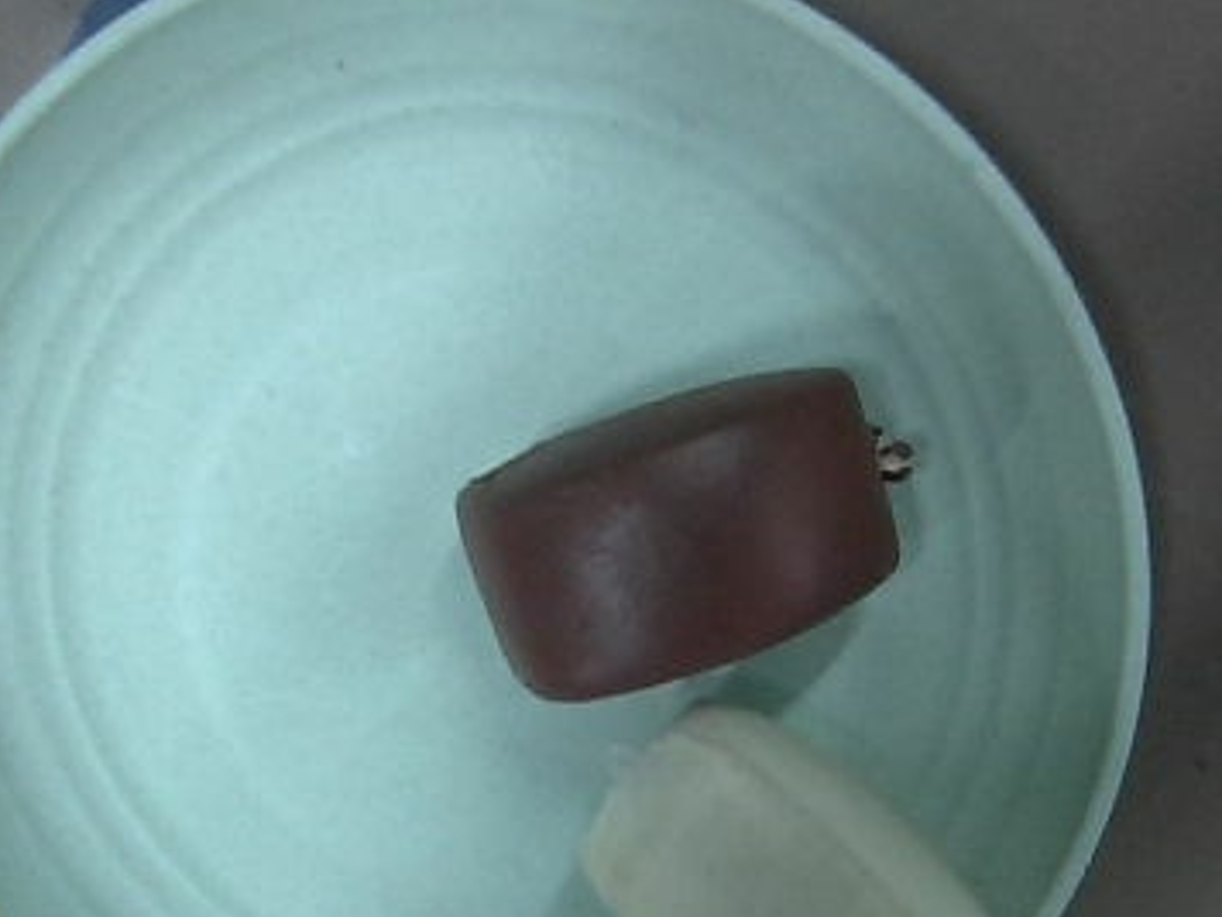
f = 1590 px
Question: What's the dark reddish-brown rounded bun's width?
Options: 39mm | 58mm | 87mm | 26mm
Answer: 39mm

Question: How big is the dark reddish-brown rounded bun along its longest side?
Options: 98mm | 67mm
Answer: 67mm

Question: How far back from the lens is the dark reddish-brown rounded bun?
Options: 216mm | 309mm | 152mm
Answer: 216mm

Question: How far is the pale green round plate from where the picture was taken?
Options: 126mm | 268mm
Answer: 268mm

